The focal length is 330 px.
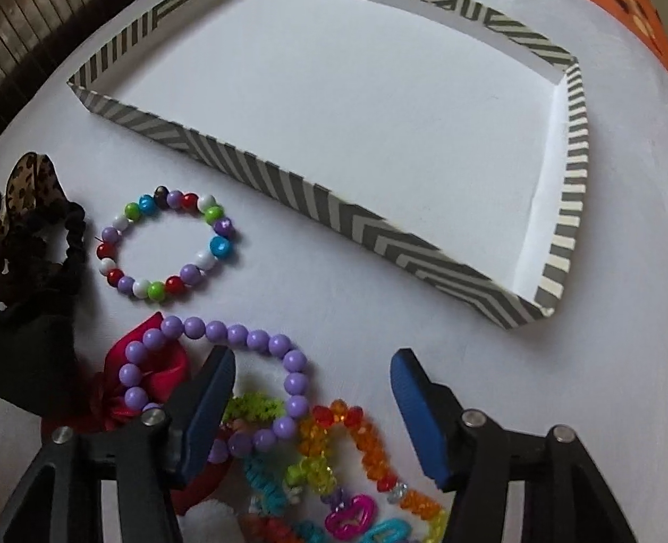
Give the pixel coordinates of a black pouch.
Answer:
[20, 357]

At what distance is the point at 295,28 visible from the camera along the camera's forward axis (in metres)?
0.204

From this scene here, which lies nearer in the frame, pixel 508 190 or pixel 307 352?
pixel 307 352

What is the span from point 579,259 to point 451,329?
9.9 cm

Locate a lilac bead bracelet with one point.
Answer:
(238, 336)

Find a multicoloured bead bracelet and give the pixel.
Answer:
[170, 245]

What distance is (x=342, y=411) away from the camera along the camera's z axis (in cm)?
11.5

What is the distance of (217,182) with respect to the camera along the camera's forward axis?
0.158m

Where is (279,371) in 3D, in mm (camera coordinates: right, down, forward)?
(-22, 41, 129)

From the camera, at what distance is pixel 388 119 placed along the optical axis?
0.565ft

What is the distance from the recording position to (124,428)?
6.1cm

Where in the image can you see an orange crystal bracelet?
(371, 442)

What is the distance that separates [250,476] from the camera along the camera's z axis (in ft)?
0.342

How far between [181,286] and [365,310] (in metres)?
0.082

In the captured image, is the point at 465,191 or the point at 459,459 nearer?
the point at 459,459

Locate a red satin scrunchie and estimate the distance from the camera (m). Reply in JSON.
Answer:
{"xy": [149, 368], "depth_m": 0.110}

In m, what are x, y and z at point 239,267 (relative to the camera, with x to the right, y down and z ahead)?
(-0.043, -0.002, 0.144)

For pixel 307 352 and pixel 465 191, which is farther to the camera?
pixel 465 191

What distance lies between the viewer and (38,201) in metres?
0.132

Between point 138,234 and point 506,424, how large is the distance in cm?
20.4

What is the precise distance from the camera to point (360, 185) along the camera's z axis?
158mm

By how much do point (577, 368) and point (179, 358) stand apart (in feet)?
0.633
